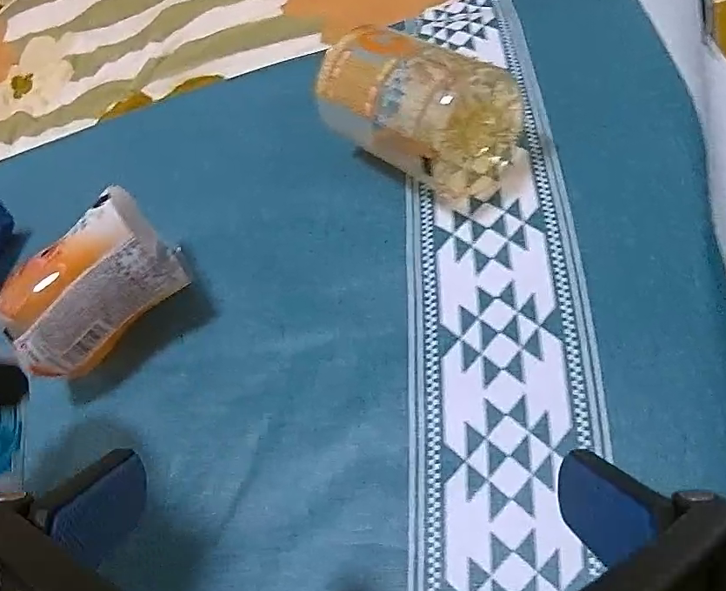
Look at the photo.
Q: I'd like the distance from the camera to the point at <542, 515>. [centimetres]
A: It's about 19.6 centimetres away.
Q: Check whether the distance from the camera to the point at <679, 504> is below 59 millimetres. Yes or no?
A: No
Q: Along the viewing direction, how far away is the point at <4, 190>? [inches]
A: Its depth is about 16.9 inches.
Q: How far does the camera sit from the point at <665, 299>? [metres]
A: Roughly 0.219 metres.
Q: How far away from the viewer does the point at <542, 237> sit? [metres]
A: 0.253 metres, roughly.
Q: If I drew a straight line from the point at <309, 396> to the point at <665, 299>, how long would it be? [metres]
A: Around 0.140 metres.
